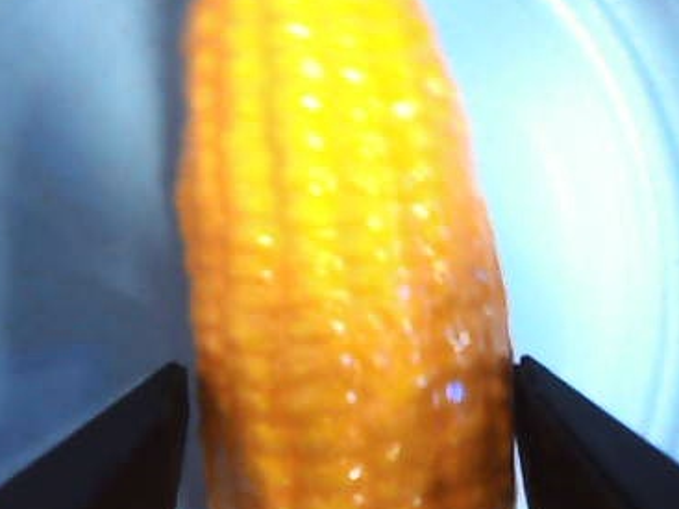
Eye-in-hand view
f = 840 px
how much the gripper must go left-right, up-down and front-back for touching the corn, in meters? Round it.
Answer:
left by 0.00 metres, up by 0.02 metres and back by 0.01 metres
